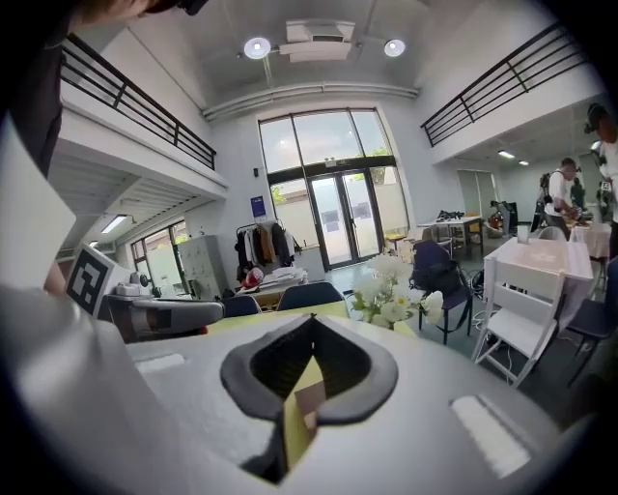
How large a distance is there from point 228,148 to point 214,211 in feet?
5.40

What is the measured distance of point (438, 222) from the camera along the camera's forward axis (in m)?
2.65

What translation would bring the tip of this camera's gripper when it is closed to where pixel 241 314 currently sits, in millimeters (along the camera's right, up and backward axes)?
(-426, -383, -671)

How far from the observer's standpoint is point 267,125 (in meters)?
3.29

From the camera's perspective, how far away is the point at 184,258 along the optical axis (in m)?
2.72

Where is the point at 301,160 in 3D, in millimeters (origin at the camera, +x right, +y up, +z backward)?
(-297, 2109, -3414)

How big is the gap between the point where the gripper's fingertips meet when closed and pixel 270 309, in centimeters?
234.5

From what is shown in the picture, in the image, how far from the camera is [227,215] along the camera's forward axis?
313.5 cm

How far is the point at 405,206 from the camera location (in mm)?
3670

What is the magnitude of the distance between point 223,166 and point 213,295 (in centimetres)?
308.0

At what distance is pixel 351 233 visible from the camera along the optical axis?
3674mm

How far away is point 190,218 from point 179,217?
1.696 ft

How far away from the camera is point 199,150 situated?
2.43 m

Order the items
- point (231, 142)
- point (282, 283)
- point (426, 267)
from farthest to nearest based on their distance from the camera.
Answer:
point (231, 142) > point (282, 283) > point (426, 267)

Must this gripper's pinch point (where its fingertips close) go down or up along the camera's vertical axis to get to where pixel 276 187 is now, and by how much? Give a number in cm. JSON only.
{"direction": "up", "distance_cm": 145.8}

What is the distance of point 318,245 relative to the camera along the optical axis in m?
3.25

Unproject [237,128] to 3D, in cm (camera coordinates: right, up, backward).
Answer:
(-200.0, 300.4, -297.3)

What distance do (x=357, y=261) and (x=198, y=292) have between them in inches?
157.87

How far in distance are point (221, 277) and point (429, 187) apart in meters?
5.96

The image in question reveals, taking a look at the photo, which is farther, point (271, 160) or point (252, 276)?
point (271, 160)

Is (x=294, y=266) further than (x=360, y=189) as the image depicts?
No

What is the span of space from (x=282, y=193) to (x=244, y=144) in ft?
5.29

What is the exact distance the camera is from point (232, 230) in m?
3.17

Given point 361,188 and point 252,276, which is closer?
point 252,276

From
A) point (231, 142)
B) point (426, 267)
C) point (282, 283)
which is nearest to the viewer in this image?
point (426, 267)

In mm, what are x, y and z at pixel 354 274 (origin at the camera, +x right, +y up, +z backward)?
(919, -694, -3119)

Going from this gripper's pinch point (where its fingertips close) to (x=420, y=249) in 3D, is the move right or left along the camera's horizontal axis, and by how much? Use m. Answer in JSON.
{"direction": "right", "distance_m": 0.976}
